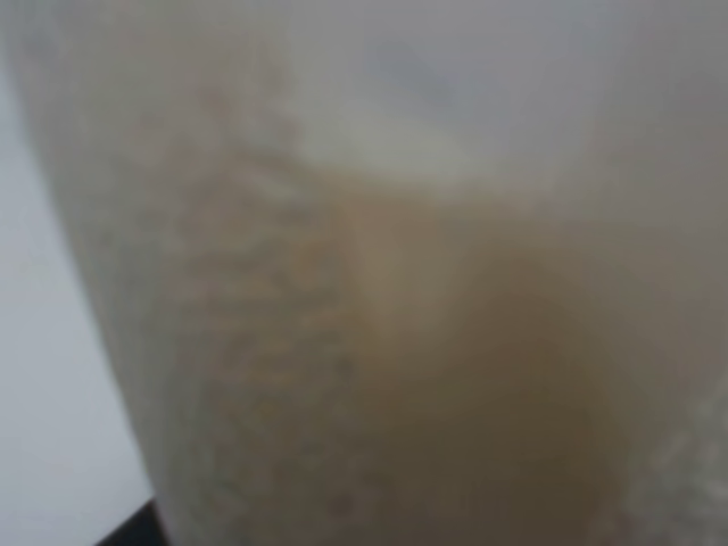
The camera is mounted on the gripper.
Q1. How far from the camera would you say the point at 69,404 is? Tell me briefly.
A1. 22.0 centimetres from the camera.

